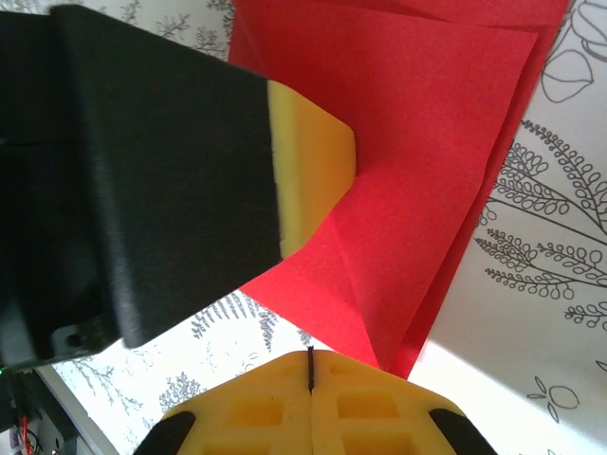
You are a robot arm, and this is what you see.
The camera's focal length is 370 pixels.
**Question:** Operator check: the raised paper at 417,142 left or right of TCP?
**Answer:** right

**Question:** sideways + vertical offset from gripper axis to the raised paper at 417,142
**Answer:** Right 2.7 centimetres, then up 5.1 centimetres

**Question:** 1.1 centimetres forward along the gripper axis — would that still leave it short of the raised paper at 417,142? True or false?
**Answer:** True

